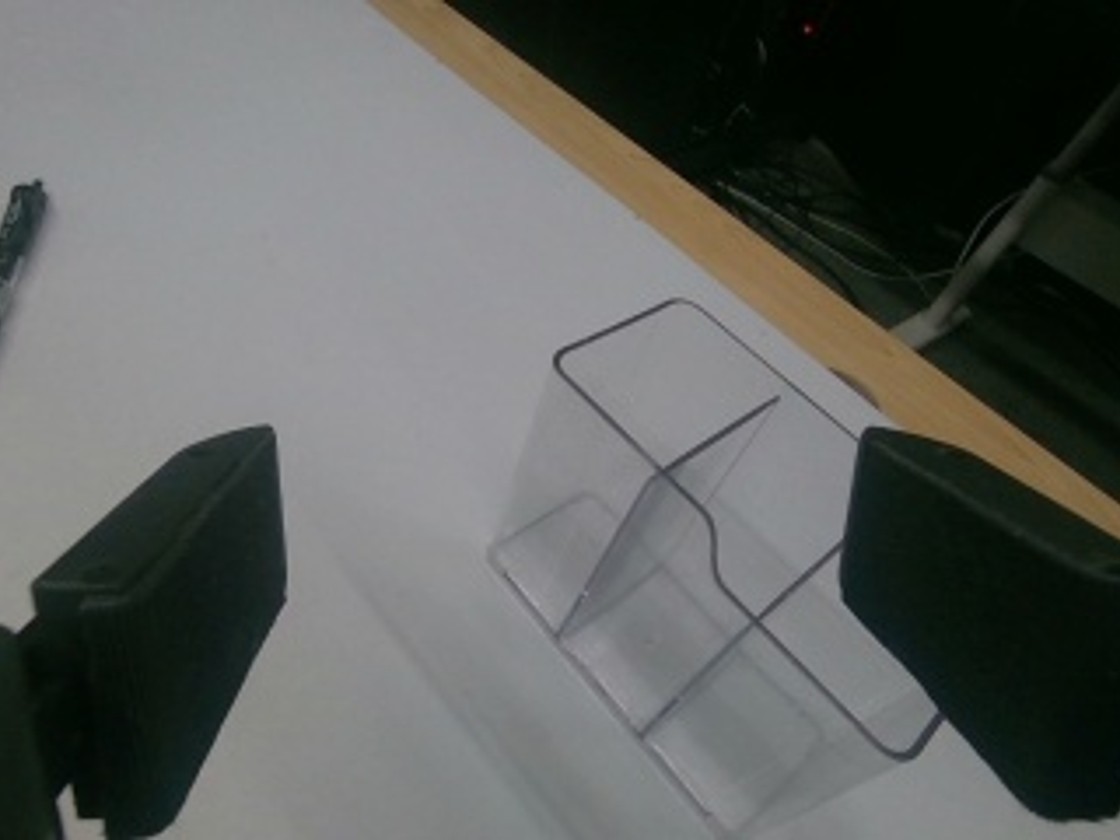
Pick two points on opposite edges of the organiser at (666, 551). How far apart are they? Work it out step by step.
True size ≈ 12.2 cm
Edge pixels: (553, 363), (894, 761)
Apparent size = √((894 − 553)² + (761 − 363)²) = 524 px
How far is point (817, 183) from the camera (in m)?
2.074
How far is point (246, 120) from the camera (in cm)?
44.1
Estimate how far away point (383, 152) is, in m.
0.449
